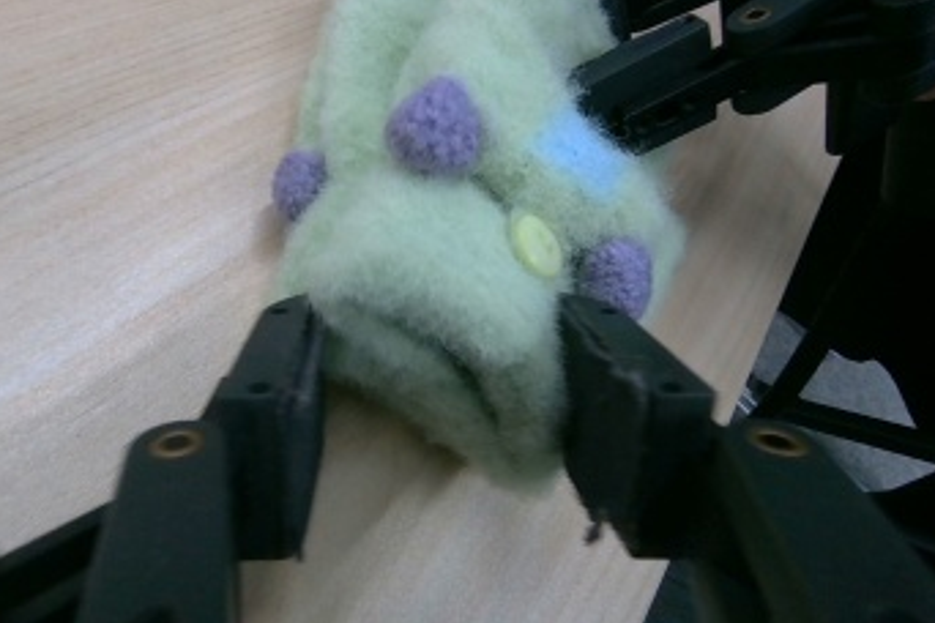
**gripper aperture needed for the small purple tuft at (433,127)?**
about 1.6 cm

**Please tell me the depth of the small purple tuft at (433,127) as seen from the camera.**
about 9.8 cm

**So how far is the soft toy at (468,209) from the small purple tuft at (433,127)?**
about 1.5 cm

